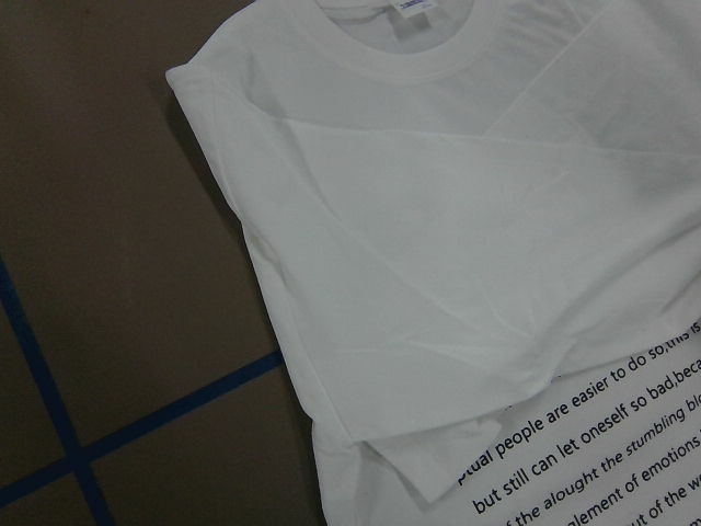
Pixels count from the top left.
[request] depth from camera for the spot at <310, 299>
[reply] 13.4 in
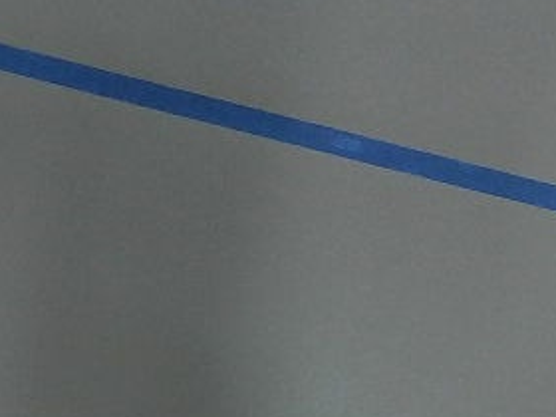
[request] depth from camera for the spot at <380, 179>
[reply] 14.0 in
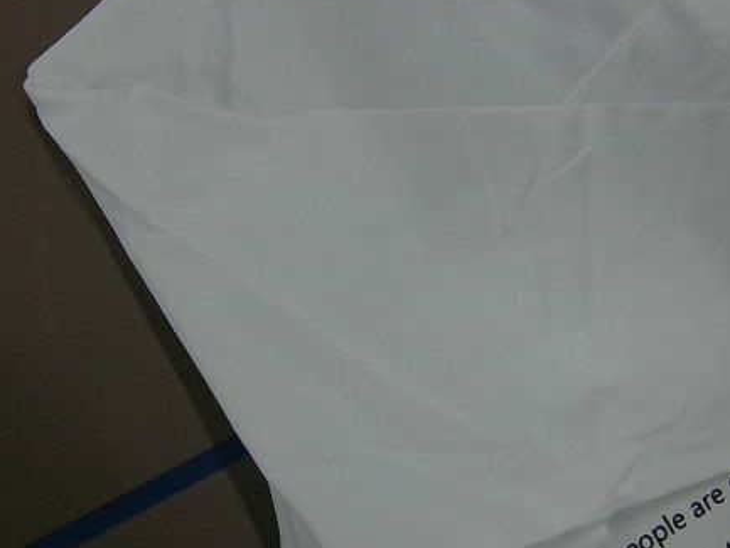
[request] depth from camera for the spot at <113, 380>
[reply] 13.3 in
